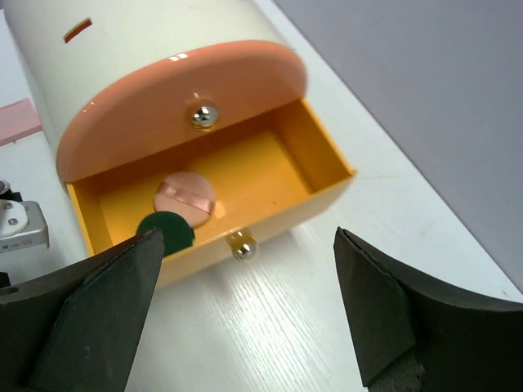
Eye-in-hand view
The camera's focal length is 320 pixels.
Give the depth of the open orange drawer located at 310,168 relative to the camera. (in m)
approx. 0.332 meters
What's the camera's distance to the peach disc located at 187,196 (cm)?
approx. 31.2 centimeters
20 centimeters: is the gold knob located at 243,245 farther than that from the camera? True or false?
true
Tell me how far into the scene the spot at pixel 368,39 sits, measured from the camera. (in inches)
approx. 18.5 inches
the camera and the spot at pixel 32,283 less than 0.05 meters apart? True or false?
false
